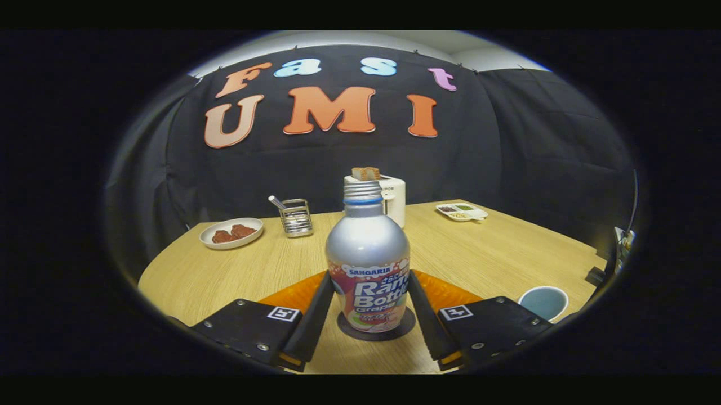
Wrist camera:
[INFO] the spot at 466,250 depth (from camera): 0.336 meters
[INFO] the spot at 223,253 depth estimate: 0.331 meters
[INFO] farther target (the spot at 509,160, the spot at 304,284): the spot at 509,160
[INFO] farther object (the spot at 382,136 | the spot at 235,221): the spot at 382,136
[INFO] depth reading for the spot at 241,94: 0.461 meters
